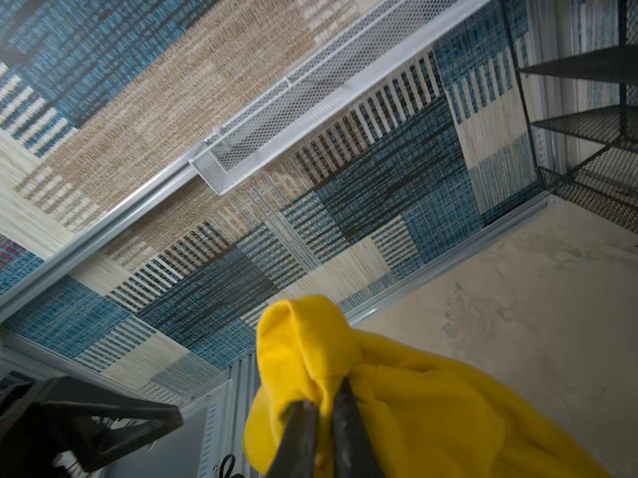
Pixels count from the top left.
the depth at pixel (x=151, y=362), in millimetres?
610 mm
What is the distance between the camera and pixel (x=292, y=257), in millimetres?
528 mm
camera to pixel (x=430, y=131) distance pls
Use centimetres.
44.0 cm
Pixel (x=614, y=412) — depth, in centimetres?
27.4 cm
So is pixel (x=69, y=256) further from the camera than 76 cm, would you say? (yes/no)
no
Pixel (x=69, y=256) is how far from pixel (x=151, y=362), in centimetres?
29.4 cm
